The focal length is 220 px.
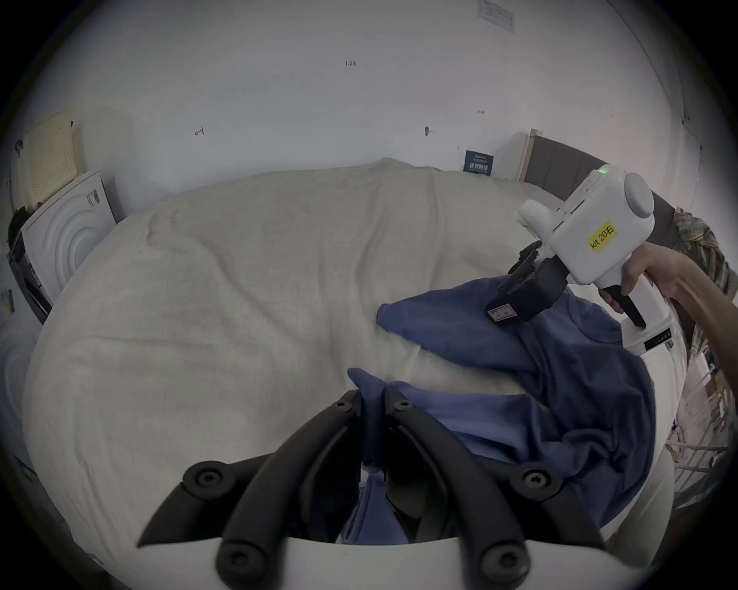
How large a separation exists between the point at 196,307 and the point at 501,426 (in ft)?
1.081

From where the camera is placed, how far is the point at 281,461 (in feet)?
0.166

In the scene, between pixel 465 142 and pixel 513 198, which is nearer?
pixel 513 198

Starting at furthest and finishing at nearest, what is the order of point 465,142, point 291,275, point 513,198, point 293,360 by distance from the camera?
1. point 465,142
2. point 513,198
3. point 291,275
4. point 293,360

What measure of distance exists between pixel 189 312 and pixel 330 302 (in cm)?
18.2

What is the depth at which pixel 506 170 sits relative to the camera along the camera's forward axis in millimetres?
924

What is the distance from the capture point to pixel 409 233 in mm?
353

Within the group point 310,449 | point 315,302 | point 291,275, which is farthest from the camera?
point 291,275

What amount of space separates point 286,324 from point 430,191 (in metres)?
0.515

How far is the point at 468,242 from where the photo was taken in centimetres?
34.9

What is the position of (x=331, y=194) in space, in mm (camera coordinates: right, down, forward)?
(-90, -242, 481)

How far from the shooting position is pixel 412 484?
6.1 cm

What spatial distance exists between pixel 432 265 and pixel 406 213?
0.171 metres

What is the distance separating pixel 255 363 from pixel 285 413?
56 mm

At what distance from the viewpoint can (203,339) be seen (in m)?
0.188

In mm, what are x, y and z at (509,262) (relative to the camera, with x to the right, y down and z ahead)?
(234, -55, 316)

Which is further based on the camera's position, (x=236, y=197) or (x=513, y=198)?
(x=513, y=198)

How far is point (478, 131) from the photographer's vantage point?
771mm

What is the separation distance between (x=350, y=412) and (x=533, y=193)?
3.435 ft

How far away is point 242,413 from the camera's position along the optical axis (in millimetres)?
145

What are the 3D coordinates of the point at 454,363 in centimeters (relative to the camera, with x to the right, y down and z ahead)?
(8.0, 6.4, 19.0)

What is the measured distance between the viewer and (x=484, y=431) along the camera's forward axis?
0.115 meters

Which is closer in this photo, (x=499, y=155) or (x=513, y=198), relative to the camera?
(x=513, y=198)
